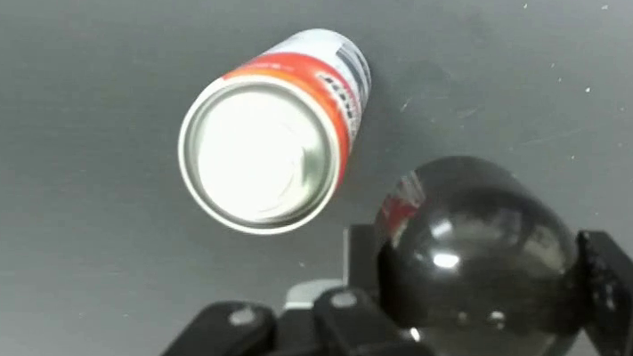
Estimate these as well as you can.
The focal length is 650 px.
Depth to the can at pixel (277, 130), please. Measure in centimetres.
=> The depth is 18.9 cm.
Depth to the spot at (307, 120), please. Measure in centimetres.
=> The depth is 19.2 cm.
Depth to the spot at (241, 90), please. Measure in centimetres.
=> The depth is 18.9 cm.
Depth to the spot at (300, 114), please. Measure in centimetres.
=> The depth is 19.1 cm.
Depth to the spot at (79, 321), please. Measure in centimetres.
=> The depth is 41.2 cm.
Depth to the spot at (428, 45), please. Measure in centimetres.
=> The depth is 32.7 cm.
